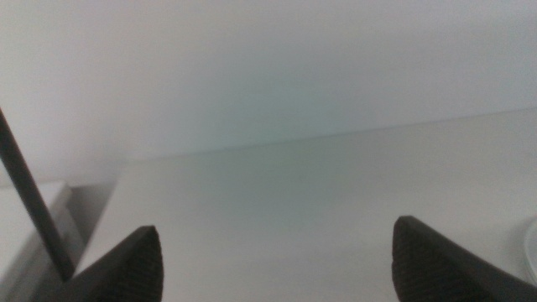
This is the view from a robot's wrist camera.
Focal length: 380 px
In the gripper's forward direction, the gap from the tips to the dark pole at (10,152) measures 24 centimetres.
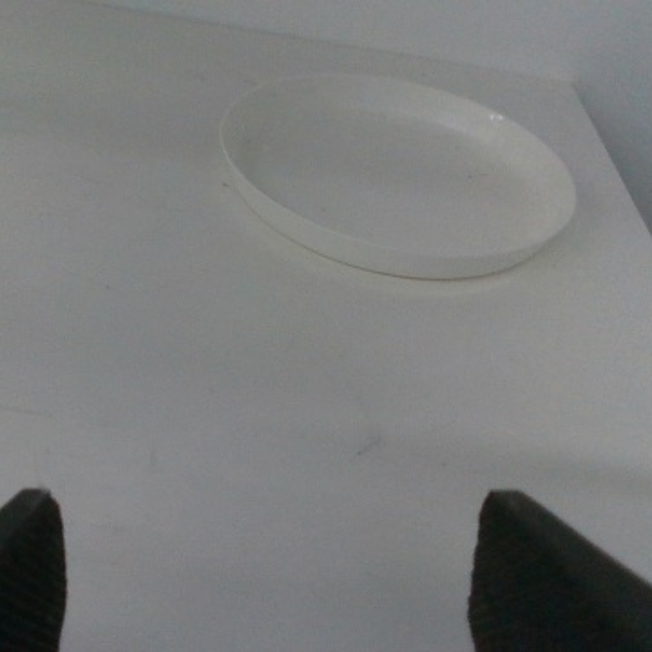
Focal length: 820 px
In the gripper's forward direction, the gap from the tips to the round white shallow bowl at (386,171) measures 35 centimetres.
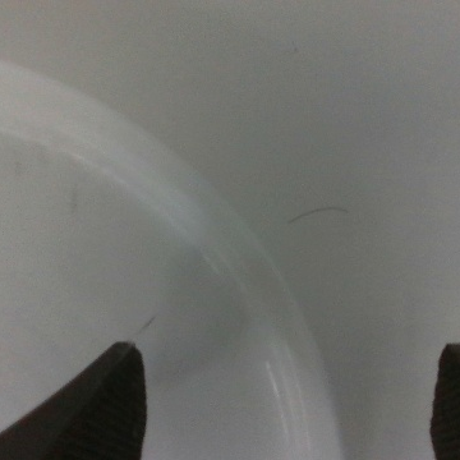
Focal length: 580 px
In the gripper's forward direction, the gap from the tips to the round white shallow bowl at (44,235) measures 2 centimetres.
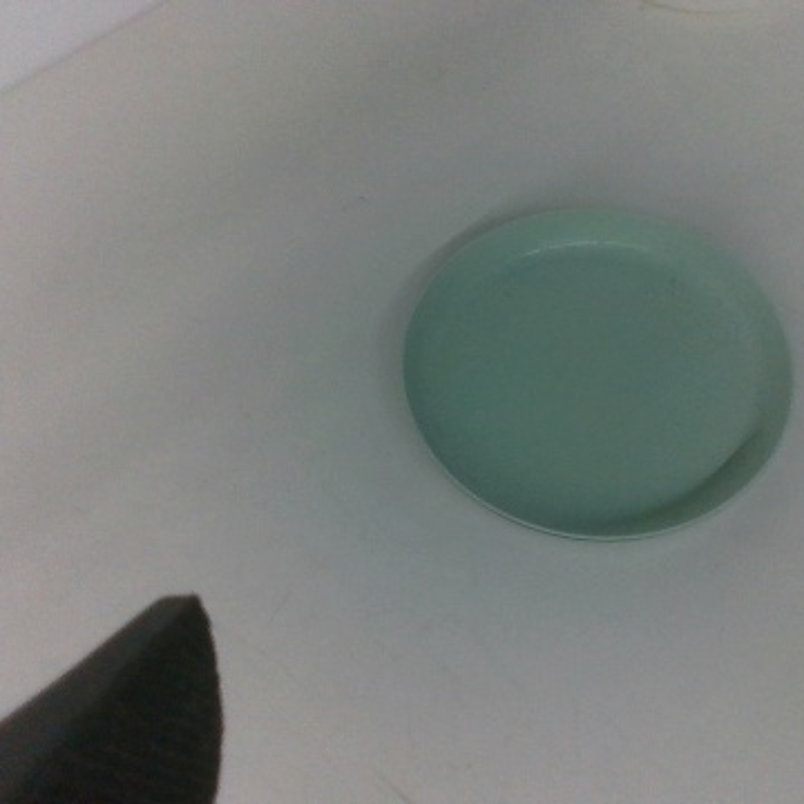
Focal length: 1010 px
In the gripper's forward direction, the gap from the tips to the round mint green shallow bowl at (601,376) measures 37 centimetres.
